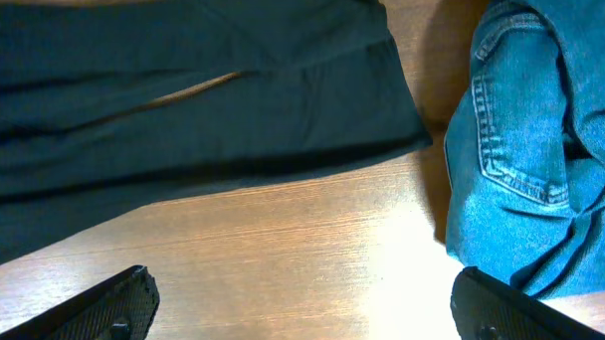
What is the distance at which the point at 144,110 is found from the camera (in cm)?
32.8

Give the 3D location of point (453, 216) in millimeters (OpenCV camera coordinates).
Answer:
(141, 43, 302)

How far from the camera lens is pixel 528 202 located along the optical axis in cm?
26.7

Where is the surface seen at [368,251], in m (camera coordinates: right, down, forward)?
(0.072, 0.088, 0.351)

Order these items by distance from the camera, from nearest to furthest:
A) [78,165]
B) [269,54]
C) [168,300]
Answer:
[269,54] → [78,165] → [168,300]

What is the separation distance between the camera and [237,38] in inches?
12.13

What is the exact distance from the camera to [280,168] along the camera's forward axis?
13.12 inches

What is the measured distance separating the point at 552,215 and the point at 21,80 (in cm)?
52.5

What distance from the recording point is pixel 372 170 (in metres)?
0.336

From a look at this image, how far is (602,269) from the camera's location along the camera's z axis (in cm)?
30.7

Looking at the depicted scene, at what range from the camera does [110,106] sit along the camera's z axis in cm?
32.5

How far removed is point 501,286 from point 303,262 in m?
0.292

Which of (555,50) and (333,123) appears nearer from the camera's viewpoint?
(555,50)

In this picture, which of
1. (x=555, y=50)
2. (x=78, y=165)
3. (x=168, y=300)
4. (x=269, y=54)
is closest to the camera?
(x=555, y=50)

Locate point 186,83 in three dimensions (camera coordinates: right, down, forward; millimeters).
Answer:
(-116, -88, 322)

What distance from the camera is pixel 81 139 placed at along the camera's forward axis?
33.0 centimetres

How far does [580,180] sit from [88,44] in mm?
480

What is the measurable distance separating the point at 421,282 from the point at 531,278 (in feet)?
0.340

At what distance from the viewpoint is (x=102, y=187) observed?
33.9cm

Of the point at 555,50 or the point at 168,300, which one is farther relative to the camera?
the point at 168,300

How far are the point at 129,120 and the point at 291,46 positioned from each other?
18.0cm

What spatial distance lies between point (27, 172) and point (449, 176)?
434mm

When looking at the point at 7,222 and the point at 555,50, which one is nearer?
the point at 555,50
